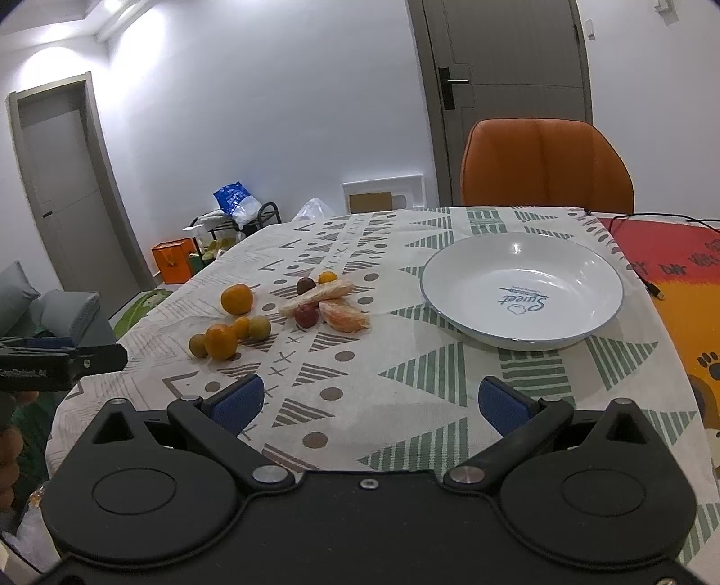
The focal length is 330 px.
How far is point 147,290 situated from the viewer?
8.400 ft

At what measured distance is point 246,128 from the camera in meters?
1.84

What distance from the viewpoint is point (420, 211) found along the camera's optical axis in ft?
2.04

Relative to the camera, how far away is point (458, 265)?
0.38 meters

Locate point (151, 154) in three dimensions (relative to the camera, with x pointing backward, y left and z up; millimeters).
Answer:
(-2076, 1729, 1134)

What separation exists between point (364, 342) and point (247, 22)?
2173mm

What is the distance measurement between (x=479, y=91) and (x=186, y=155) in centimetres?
199.2

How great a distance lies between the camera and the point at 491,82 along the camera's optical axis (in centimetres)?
138.4

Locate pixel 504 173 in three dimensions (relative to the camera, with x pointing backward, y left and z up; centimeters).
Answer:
(-75.6, -33.8, 31.3)

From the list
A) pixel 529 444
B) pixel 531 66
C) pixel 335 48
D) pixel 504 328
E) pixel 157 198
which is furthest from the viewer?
pixel 157 198

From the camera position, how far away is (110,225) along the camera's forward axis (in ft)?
7.21

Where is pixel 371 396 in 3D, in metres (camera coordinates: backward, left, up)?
(-0.267, -0.001, -0.081)

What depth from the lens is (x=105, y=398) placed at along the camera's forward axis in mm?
297

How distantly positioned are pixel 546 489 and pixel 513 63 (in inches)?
74.17

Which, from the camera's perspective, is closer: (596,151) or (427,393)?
(427,393)

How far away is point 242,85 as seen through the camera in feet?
5.51

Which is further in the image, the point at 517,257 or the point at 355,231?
the point at 355,231

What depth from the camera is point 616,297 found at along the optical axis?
25.1 centimetres

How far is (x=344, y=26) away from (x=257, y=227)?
1373 mm

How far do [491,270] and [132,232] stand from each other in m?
2.95

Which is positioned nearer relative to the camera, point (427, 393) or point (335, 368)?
point (427, 393)

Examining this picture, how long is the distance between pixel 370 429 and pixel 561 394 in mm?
152

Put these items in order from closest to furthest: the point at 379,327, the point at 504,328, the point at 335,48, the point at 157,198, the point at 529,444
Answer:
1. the point at 529,444
2. the point at 504,328
3. the point at 379,327
4. the point at 335,48
5. the point at 157,198
